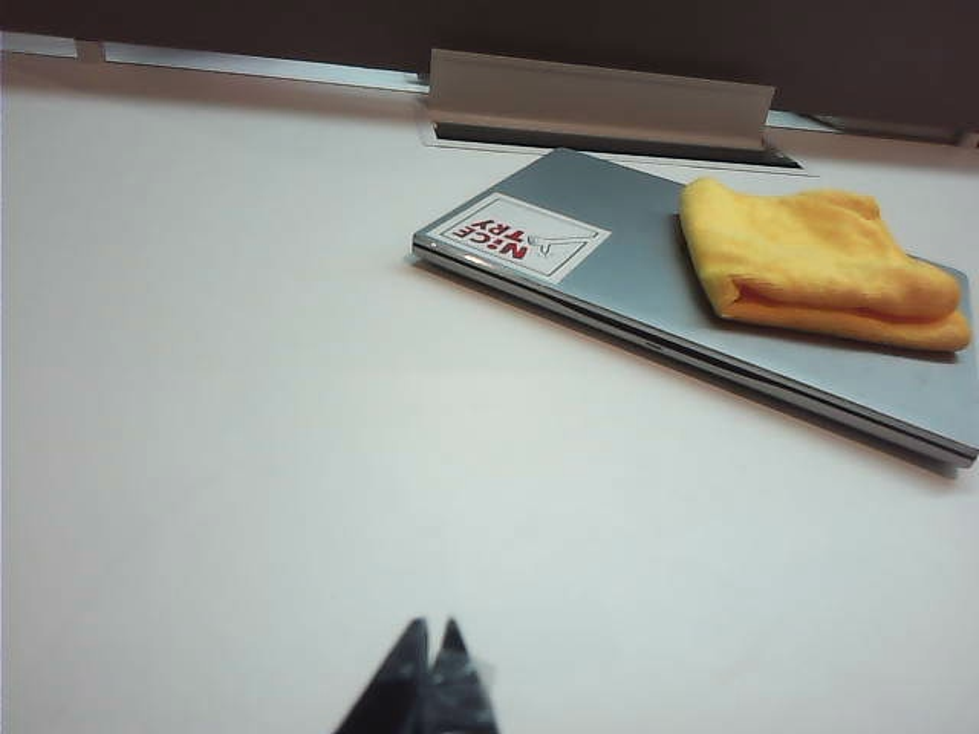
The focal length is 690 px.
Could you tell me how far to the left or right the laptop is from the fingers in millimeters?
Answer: The lateral shift required before the jaws line up with the laptop is 54 mm to the right.
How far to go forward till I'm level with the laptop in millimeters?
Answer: The remaining forward travel before the fingers are even with the laptop is 376 mm.
